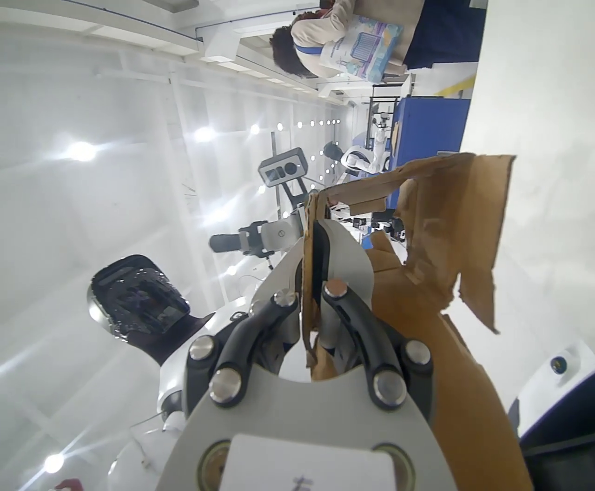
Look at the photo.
Along the viewing direction, how far away is point (175, 292)?
About 0.53 meters from the camera.
Need depth of point (98, 217) from the camera.
About 3.05 meters from the camera.
Can you tell how far point (215, 319) is from the camera?
I'd say 0.48 meters.
distance from point (158, 95) to point (175, 292)?
approx 4.63 meters
please estimate depth for point (158, 95)
I'd say 3.65 meters.
distance camera point (204, 54)
It's 3.82 meters away.
Work out how far point (224, 76) is from the camera's viewpoint.
Looks like 4.82 meters.
